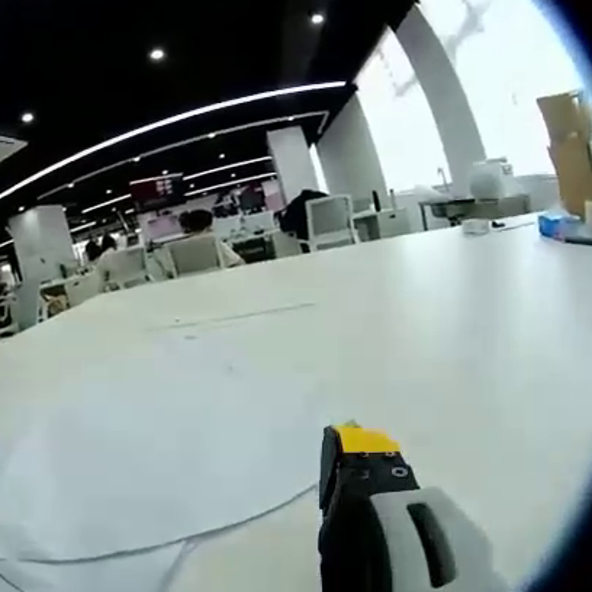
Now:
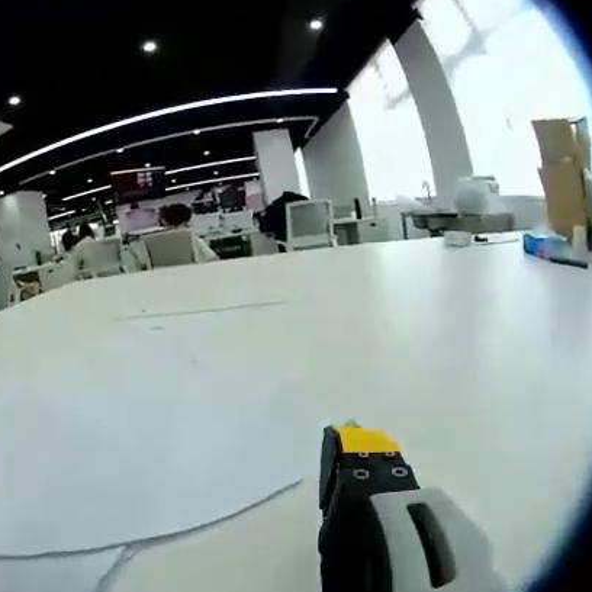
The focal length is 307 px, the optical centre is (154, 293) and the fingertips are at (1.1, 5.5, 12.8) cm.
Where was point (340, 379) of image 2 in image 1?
[365, 378]
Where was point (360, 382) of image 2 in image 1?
[384, 379]
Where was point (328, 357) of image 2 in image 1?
[355, 357]
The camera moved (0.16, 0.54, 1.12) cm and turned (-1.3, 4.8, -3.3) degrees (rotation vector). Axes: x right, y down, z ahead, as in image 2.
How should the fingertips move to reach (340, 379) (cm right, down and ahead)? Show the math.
In image 1: (365, 378)
Lens distortion: too large to triangulate
Estimated depth ≈ 19.7 cm
Right of the camera ≈ 14.2 cm
Down from the camera ≈ 6.6 cm
From the fingertips = (right, down, depth) - fingertips = (14.2, 6.6, 19.7) - (1.1, 5.5, 12.8) = (13.1, 1.1, 6.9) cm
Is that point where the fingertips would close? no
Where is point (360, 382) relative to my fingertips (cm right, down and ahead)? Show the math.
In image 1: (384, 379)
Lens distortion: too large to triangulate
Estimated depth ≈ 18.4 cm
Right of the camera ≈ 15.4 cm
Down from the camera ≈ 6.6 cm
From the fingertips = (right, down, depth) - fingertips = (15.4, 6.6, 18.4) - (1.1, 5.5, 12.8) = (14.3, 1.1, 5.6) cm
Is that point where the fingertips would close? no
